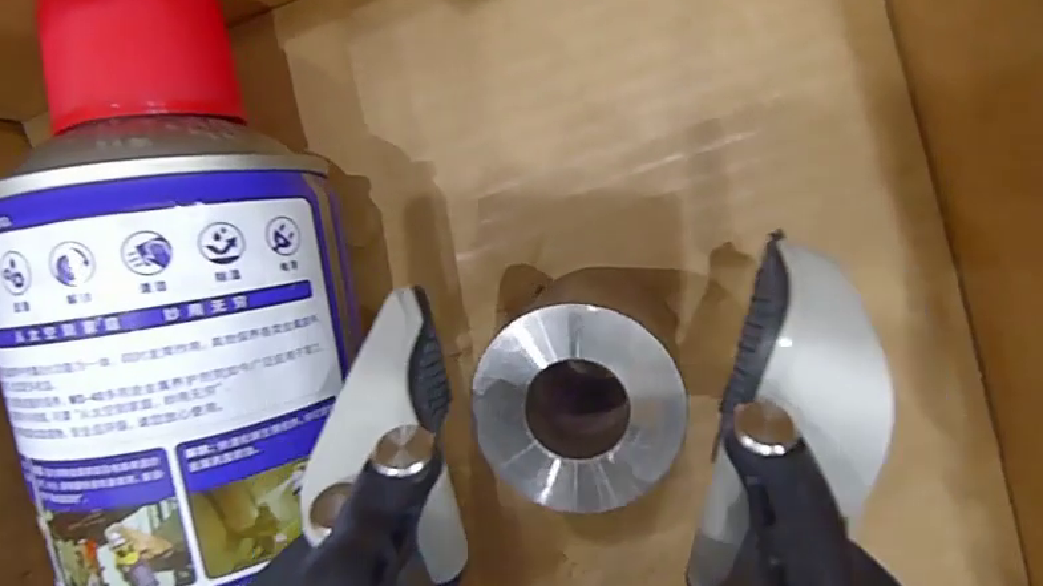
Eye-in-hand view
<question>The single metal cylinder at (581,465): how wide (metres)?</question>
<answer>0.037 m</answer>
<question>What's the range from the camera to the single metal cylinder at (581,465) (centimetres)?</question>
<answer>11.0 cm</answer>
